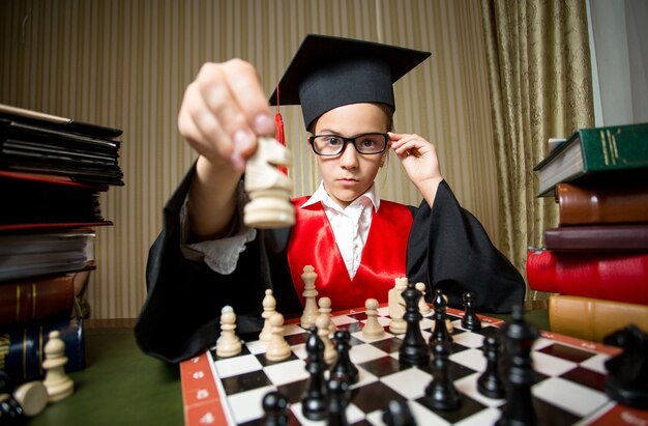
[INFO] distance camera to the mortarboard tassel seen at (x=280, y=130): 75 centimeters
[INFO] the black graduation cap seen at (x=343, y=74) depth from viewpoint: 66 centimeters
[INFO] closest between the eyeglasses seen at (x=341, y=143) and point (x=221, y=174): Point (x=221, y=174)
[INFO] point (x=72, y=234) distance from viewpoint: 51 centimeters
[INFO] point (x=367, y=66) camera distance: 66 centimeters
